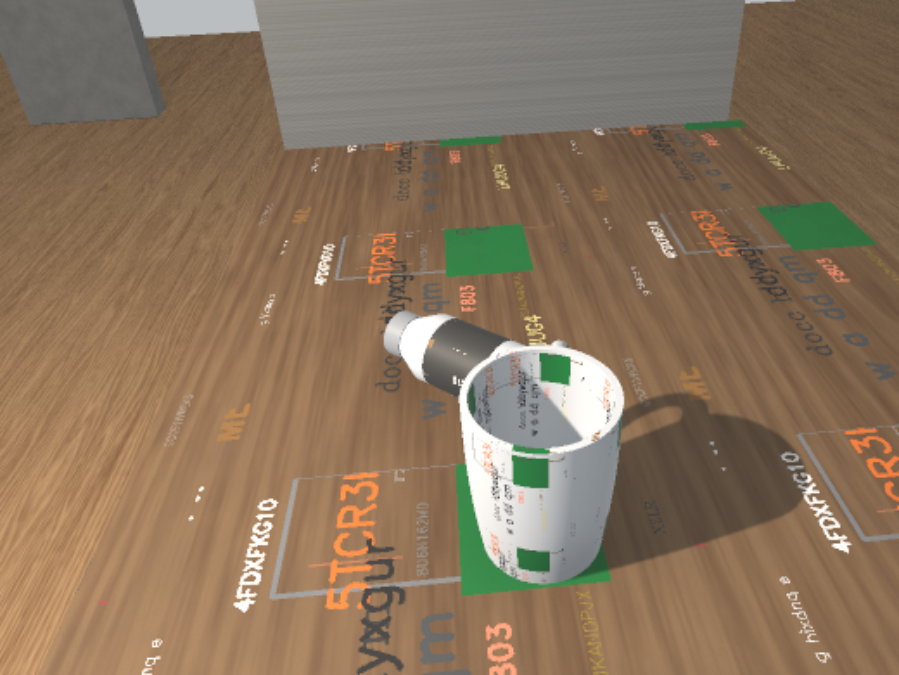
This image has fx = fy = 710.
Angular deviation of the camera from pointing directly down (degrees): 54
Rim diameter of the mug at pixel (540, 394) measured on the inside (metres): 0.064
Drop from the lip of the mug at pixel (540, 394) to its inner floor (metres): 0.087
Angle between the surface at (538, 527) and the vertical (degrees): 3
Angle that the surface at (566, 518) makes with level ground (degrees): 87
